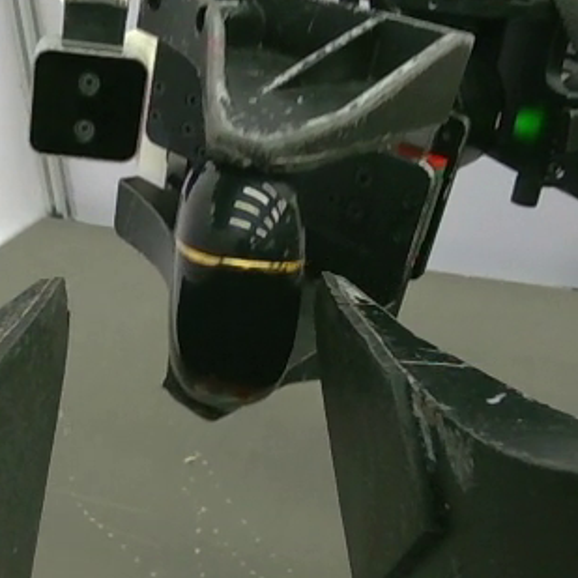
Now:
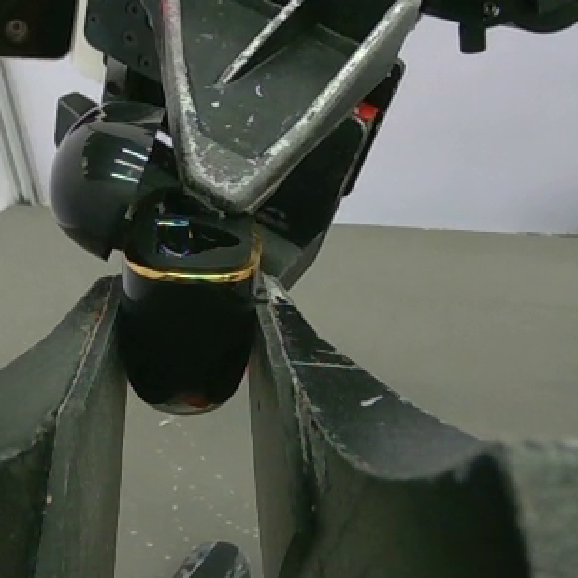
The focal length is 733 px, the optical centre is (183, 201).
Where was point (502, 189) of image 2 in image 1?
[548, 241]
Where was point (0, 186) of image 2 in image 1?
[34, 199]
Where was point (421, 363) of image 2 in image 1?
hidden
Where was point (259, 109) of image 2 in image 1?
moved
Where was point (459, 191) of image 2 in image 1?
[503, 239]
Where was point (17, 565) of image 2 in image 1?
on the gripper
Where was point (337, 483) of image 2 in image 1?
on the gripper
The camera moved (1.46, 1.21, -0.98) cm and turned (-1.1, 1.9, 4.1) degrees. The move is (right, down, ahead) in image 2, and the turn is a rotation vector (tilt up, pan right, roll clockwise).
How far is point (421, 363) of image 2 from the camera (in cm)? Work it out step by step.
In image 1: hidden, so can't triangulate
Depth by eye ≈ 55.8 cm
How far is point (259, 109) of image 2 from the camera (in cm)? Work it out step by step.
In image 1: it moved, so can't triangulate
Depth by eye ≈ 15.4 cm
